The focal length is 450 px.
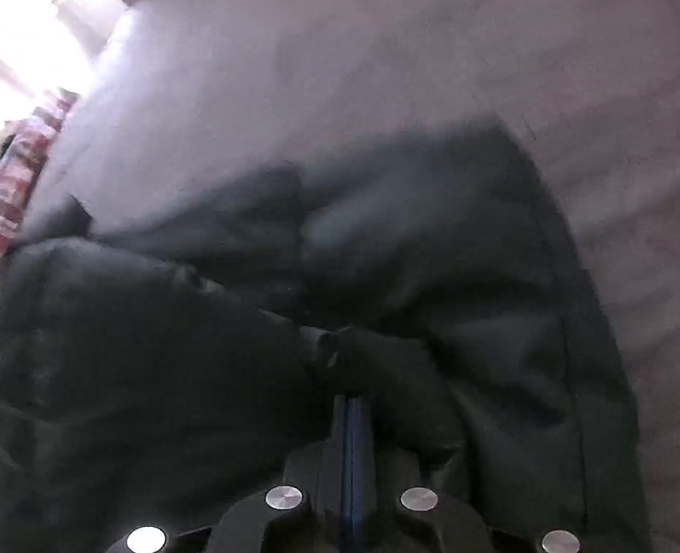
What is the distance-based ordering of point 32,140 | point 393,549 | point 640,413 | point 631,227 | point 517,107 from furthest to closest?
point 32,140, point 517,107, point 631,227, point 640,413, point 393,549

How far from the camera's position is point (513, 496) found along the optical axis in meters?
0.109

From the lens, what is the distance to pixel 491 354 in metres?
0.128

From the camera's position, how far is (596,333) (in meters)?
0.128

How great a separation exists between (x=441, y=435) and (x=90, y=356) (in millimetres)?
108

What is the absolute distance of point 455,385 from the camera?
13.2cm

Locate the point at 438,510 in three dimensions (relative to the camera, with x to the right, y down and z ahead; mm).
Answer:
(18, 42, 74)

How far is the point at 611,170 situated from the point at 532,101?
0.073 metres

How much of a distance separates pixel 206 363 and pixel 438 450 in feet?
0.232

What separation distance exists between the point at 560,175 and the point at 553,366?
12.9 centimetres

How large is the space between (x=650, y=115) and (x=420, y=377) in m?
0.200

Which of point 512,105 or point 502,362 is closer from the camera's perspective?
point 502,362

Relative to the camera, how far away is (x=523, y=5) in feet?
0.960

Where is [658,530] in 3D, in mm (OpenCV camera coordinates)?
(116, 91, 117)

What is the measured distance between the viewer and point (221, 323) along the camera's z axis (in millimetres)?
133

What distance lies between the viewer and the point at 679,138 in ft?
0.596

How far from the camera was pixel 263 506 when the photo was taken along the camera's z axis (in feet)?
0.250

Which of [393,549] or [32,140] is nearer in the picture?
[393,549]

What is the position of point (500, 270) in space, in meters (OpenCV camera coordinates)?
(0.050, -0.002, 0.139)

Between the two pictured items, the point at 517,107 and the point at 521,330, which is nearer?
the point at 521,330

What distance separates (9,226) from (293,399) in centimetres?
188.9

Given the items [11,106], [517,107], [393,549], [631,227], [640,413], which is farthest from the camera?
[11,106]

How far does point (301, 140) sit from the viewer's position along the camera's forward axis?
0.344 meters
